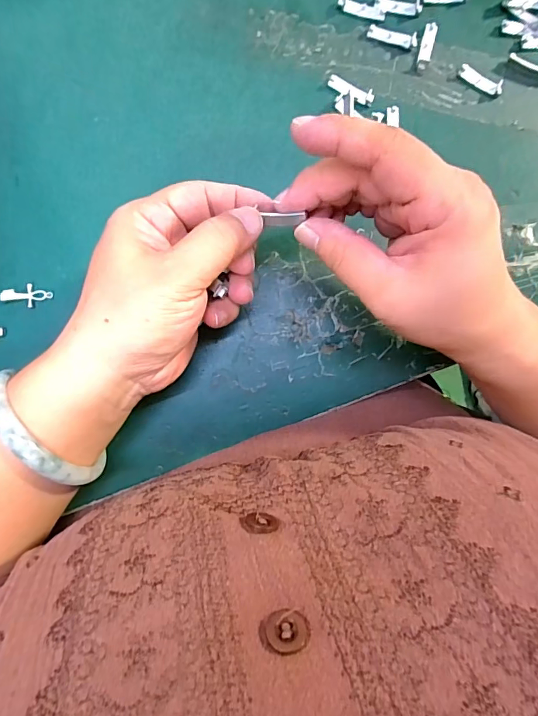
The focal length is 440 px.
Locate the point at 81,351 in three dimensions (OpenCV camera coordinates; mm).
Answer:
(-81, -3, 190)

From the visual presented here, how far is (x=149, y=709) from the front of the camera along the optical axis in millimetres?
119

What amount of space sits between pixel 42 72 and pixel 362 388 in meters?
0.269

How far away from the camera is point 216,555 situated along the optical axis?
0.153 m

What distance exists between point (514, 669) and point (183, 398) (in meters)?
0.196

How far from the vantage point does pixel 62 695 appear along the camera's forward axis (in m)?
0.122

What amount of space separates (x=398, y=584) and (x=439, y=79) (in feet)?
0.946

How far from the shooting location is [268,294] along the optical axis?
267 mm

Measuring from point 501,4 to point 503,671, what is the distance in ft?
1.168

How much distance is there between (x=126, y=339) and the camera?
0.186m

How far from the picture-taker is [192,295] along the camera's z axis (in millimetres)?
191

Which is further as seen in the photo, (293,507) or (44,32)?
(44,32)

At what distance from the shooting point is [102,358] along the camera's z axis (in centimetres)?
18.9

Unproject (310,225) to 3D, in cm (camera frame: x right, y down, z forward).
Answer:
(1.9, -6.1, 20.4)

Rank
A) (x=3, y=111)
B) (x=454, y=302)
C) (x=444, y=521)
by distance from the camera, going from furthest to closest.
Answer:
(x=3, y=111) → (x=454, y=302) → (x=444, y=521)

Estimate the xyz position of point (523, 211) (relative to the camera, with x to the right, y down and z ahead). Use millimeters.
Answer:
(159, -92, 275)

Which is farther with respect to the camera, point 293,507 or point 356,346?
point 356,346

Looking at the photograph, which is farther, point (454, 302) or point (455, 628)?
point (454, 302)

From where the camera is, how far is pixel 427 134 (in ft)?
0.895

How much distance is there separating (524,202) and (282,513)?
245mm

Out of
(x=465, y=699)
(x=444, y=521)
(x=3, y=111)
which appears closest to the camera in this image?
(x=465, y=699)

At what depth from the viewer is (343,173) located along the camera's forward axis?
19.0 cm

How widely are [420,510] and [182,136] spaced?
0.243m
